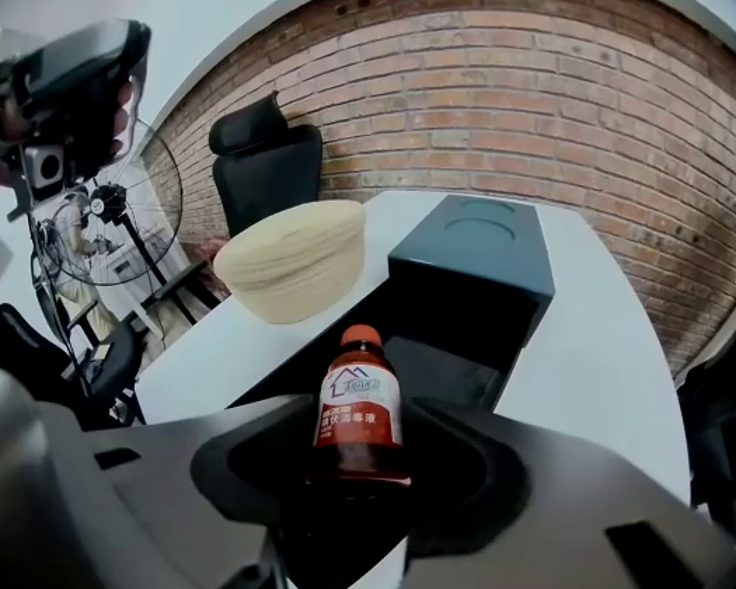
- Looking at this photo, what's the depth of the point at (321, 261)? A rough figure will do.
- Roughly 232 millimeters.
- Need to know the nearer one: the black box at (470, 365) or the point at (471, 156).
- Pretty sure it's the black box at (470, 365).
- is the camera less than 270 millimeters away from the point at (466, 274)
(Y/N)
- Y
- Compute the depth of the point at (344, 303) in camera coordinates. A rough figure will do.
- Approximately 270 millimeters.
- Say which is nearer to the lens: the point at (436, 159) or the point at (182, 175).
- The point at (436, 159) is closer.
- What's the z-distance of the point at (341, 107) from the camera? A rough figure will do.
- The point at (341, 107) sits about 578 millimeters away.
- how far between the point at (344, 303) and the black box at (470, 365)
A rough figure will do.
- It's about 163 millimeters.
